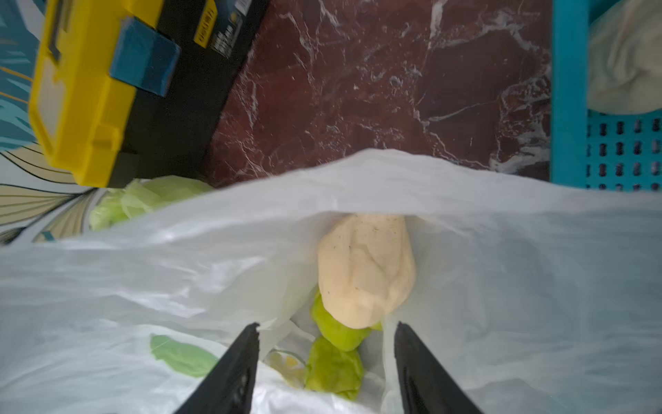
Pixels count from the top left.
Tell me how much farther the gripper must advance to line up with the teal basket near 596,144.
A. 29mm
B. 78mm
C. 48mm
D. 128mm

D

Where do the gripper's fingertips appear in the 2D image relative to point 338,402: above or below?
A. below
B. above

B

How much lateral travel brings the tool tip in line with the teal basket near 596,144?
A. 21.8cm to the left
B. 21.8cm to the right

B

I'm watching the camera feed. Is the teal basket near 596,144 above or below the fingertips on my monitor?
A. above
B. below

A

